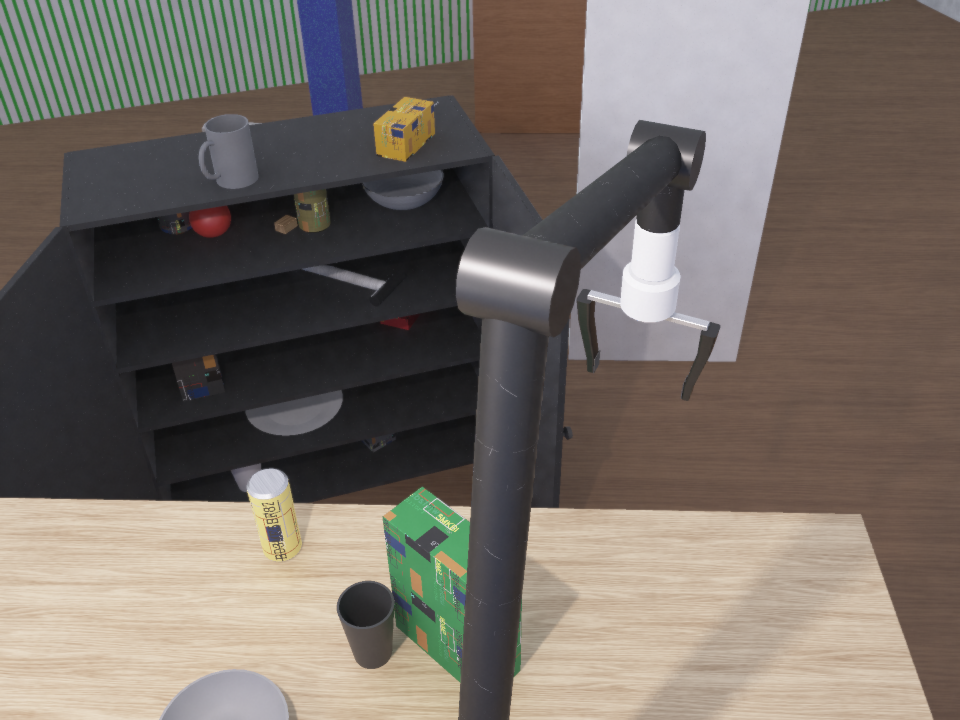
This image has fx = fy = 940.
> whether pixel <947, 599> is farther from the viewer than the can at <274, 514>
yes
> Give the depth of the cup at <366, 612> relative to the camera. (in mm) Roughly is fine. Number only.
1148
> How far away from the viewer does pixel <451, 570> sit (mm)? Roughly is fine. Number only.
991
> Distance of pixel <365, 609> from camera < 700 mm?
no
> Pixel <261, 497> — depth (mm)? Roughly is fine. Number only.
1183
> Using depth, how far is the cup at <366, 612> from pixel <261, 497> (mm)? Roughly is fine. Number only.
196
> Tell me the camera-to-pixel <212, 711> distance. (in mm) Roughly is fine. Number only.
1093
